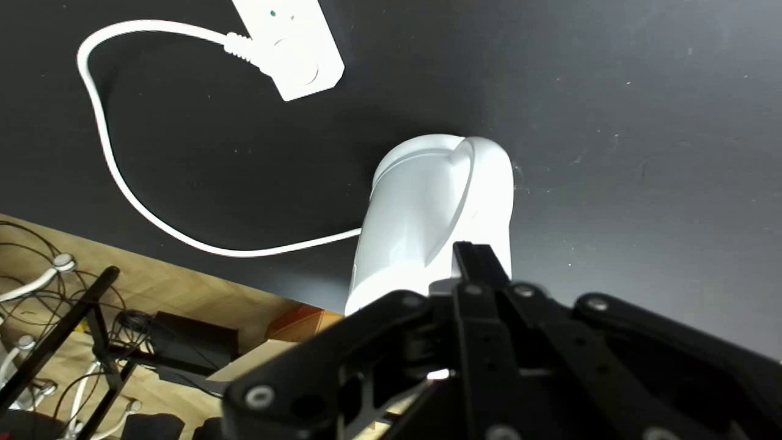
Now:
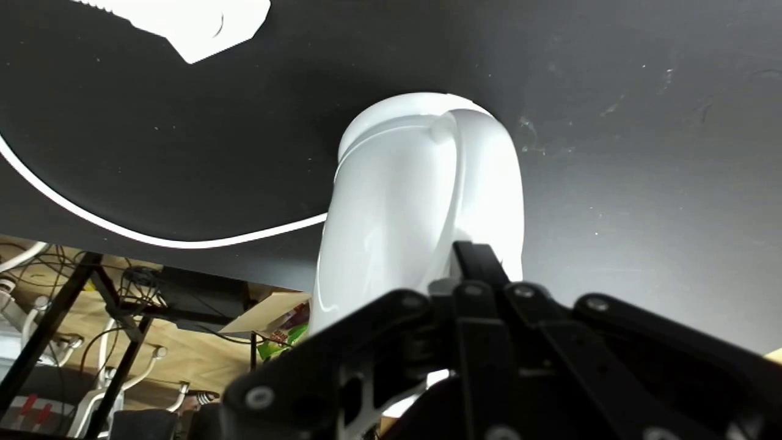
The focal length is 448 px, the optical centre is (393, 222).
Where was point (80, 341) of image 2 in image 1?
[54, 387]
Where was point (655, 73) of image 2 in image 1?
[606, 136]
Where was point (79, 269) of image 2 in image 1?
[78, 306]
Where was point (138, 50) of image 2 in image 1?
[242, 91]
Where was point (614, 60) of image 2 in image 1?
[578, 125]
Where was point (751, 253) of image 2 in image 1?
[693, 291]
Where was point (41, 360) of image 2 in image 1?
[13, 405]
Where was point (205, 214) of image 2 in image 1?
[254, 227]
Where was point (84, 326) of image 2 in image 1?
[60, 371]
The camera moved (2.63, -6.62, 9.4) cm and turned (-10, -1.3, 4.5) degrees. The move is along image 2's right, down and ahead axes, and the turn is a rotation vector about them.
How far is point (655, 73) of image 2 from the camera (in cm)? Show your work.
Same point in image 1: (606, 136)
Lens distortion: small
Without the rotation = (606, 136) rotated by (10, 1.3, -4.5) degrees = (620, 31)
Disparity in y = 31 − 73 = -42 px
Pixels from centre = 31 − 222 = -191 px
Depth = (focal length × move down − pixels from centre × move ahead) ÷ disparity = (448 × (-6.62) − (-191) × 9.4) ÷ (-42) = (-2965.76 − (-1795.4)) ÷ (-42) = -1170.36 ÷ (-42) = 27.9 cm
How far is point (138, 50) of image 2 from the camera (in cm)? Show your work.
Same point in image 1: (242, 91)
Lens distortion: small
Without the rotation = (242, 91) rotated by (10, 1.3, -4.5) degrees = (230, 15)
Disparity in x = 230 − 138 = 92 px
Pixels from centre = 230 − 393 = -163 px
Depth = (focal length × move right − pixels from centre × move ahead) ÷ disparity = (448 × 2.63 − (-163) × 9.4) ÷ 92 = (1178.24 − (-1532.2)) ÷ 92 = 2710.44 ÷ 92 = 29.5 cm
